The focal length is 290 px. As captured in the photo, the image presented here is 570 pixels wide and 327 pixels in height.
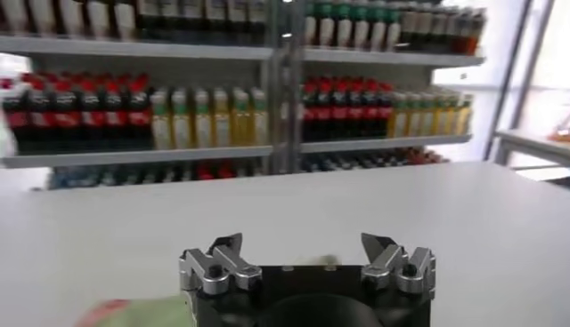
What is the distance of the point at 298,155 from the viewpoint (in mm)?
1108

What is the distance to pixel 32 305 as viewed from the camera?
329 mm

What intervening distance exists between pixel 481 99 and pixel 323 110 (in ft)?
4.54

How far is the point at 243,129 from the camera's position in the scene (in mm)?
1117

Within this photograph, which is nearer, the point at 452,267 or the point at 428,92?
the point at 452,267

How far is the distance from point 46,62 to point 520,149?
1.90 metres

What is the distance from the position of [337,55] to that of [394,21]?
0.29 metres

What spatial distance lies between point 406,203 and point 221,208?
37.4cm

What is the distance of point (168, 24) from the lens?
96.5 cm

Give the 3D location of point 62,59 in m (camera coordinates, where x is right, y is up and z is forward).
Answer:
(-0.882, 0.416, 1.135)

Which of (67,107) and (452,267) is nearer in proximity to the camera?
(452,267)

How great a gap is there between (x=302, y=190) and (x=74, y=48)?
0.84 meters

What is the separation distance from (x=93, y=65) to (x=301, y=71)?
2.769 feet

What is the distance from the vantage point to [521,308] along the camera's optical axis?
1.178 ft

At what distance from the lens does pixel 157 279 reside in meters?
0.37

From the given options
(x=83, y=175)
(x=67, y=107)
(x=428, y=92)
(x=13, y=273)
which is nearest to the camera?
(x=13, y=273)

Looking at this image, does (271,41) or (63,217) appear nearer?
(63,217)

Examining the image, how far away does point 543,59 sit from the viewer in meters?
2.23

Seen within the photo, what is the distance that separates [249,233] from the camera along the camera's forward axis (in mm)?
479

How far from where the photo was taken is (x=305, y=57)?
1074 millimetres

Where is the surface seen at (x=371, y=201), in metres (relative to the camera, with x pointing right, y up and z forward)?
(0.173, -0.072, 0.600)

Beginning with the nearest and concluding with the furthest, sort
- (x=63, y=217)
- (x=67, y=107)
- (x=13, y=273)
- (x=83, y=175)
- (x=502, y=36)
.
(x=13, y=273) < (x=63, y=217) < (x=67, y=107) < (x=83, y=175) < (x=502, y=36)

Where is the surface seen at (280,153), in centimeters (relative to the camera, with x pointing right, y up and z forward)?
(-2.5, 4.8, 110.6)
